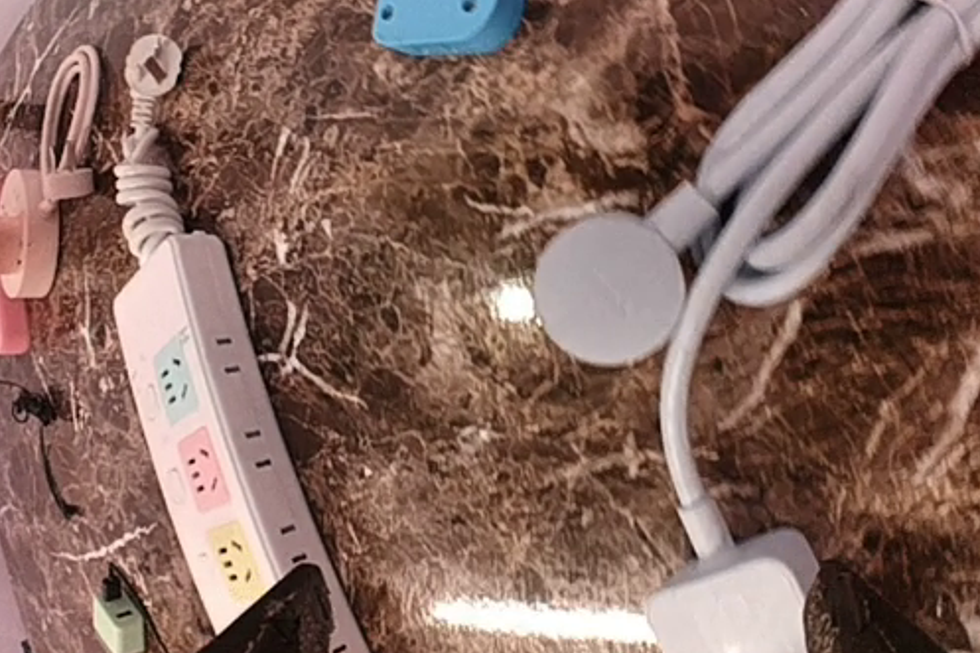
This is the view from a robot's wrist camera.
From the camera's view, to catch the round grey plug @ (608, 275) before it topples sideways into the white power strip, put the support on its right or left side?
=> left
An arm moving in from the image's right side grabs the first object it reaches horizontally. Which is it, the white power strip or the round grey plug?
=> the round grey plug
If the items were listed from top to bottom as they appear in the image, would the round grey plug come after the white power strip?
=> no
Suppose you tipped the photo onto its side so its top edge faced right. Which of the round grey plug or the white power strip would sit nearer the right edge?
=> the round grey plug
